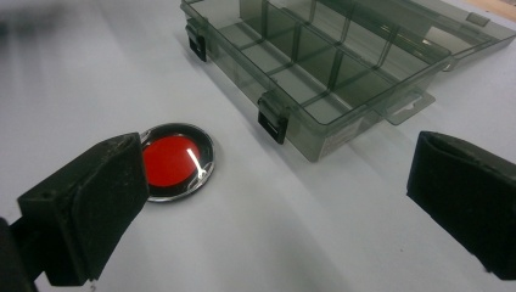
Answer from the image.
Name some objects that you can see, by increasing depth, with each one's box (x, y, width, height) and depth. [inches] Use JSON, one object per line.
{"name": "red round disc", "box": [142, 135, 58, 52], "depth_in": 6.9}
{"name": "clear plastic compartment box", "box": [181, 0, 334, 162], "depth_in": 9.0}

